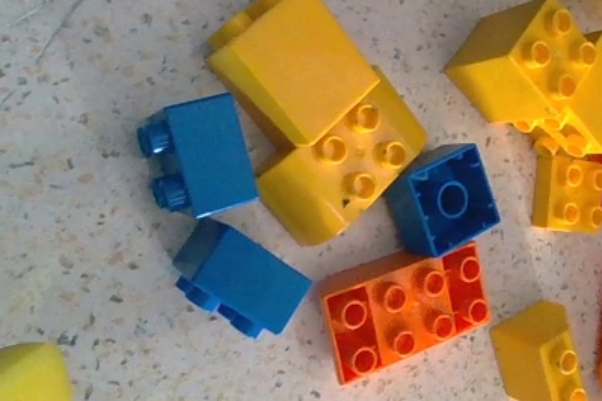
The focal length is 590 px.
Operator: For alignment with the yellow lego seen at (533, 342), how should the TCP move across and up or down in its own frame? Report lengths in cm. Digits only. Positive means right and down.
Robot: (6.8, 9.0)
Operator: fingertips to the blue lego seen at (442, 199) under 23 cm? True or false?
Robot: True
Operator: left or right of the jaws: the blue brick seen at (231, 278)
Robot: left
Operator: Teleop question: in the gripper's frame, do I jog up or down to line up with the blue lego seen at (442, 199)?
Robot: down
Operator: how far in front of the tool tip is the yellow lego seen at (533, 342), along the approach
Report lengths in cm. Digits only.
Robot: 10.1
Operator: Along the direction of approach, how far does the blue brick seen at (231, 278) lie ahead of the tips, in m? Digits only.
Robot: 0.063
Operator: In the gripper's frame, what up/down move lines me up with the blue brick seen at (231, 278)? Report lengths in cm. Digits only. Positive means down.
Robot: 3.1
